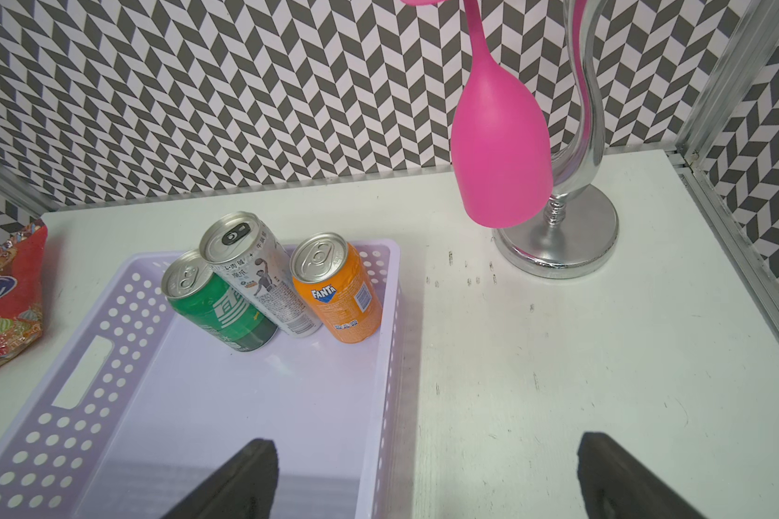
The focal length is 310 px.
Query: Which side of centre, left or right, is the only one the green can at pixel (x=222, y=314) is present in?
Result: left
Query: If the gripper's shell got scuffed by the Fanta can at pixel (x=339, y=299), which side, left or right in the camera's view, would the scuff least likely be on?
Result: right
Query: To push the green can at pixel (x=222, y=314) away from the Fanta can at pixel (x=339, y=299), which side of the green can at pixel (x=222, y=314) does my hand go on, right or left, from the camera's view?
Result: right
